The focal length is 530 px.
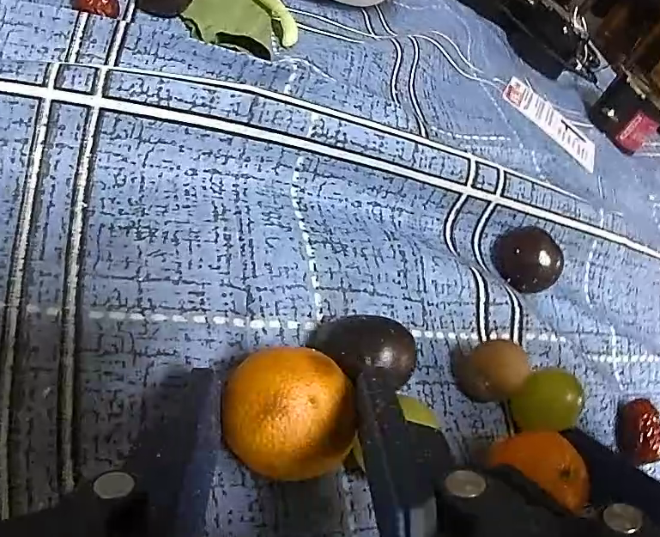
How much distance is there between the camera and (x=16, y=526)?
2.59 inches

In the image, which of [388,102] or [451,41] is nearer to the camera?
[388,102]

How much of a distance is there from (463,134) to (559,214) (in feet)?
0.22

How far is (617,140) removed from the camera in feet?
1.31

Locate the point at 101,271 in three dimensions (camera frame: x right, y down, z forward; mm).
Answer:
(-62, 1, 134)

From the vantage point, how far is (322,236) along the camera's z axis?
17.5 centimetres

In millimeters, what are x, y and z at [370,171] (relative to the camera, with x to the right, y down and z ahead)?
(15, -36, 192)

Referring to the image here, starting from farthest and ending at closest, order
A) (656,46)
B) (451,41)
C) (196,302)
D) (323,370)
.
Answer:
(656,46), (451,41), (196,302), (323,370)

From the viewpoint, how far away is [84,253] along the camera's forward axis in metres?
0.13

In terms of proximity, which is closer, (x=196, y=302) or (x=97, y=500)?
(x=97, y=500)

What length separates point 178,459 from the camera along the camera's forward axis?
8.6 centimetres

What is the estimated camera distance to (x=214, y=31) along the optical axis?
0.718 ft

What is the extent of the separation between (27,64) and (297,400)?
0.415 ft

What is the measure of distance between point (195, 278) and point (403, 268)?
7.4cm

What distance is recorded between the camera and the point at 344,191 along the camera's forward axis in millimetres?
194

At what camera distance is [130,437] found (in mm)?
115

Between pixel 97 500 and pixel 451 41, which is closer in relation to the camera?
pixel 97 500

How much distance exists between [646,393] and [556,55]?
30.0cm

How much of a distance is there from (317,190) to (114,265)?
0.264 feet

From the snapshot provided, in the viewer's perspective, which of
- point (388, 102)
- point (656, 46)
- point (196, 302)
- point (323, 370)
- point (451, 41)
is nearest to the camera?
point (323, 370)

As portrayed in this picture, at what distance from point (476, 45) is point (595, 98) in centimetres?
16.6

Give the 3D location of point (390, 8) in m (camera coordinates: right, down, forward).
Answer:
(0.044, -0.177, 0.330)

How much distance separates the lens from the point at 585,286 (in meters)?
0.24
